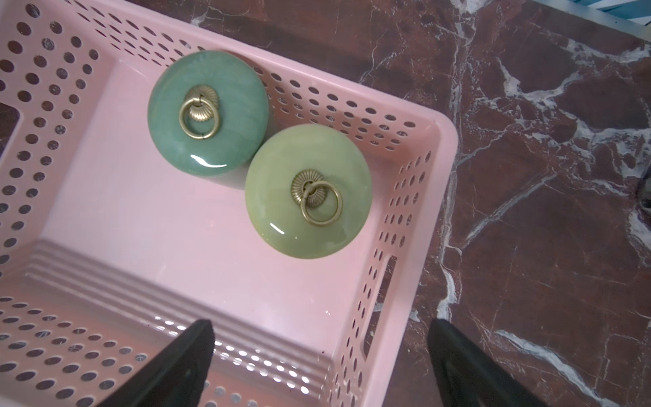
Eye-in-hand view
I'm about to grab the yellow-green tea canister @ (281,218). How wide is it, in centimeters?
Roughly 7.9 cm

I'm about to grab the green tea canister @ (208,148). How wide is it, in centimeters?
Roughly 7.9 cm

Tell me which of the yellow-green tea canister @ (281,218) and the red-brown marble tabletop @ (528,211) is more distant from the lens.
The red-brown marble tabletop

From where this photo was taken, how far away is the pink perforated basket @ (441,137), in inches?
Roughly 5.9 in

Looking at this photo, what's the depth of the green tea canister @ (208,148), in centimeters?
Roughly 14.2 cm

